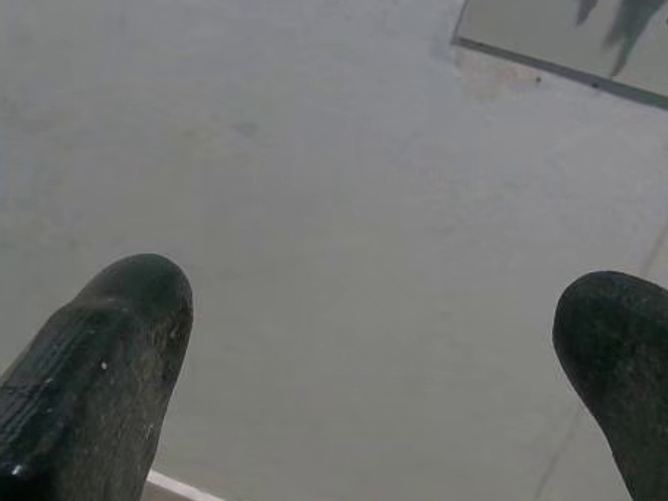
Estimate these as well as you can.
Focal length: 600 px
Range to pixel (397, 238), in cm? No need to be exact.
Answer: 67 cm
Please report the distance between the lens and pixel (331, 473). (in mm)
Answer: 837 mm
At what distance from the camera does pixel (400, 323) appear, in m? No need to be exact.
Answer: 0.71 m
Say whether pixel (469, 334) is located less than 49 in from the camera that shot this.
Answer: yep
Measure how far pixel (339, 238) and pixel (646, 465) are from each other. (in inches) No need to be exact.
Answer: 24 in
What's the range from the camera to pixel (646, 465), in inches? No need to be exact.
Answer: 3 in
